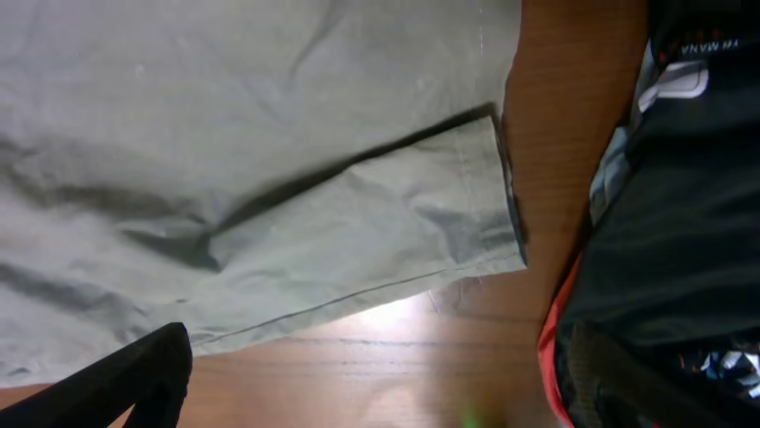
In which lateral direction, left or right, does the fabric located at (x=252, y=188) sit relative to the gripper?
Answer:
left
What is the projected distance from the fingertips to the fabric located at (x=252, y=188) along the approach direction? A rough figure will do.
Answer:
about 14 cm
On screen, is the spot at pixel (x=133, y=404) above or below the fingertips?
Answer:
below
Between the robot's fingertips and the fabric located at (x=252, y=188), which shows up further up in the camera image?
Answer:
the fabric located at (x=252, y=188)
